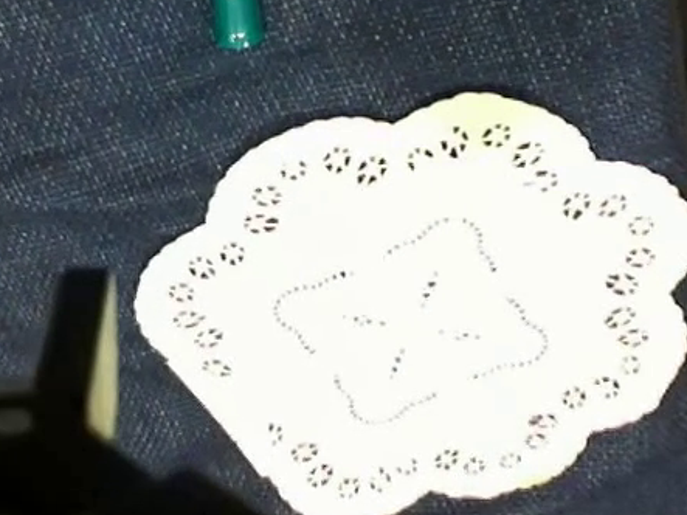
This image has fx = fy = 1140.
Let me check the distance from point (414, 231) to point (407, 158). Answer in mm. 39 millimetres
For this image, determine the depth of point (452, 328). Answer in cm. 53.3 centimetres
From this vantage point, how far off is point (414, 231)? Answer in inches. 19.4 inches
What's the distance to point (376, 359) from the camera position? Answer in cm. 54.1 centimetres
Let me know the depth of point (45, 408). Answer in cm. 11.7 centimetres
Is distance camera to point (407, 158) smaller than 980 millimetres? yes
